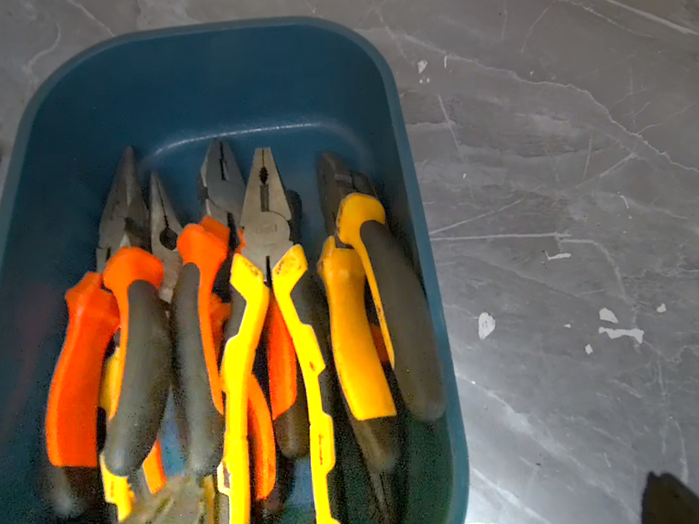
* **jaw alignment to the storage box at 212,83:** Left by 4.3 inches, up by 2.0 inches.
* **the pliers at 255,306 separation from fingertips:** 4.9 inches.
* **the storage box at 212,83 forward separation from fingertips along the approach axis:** 7.5 inches.
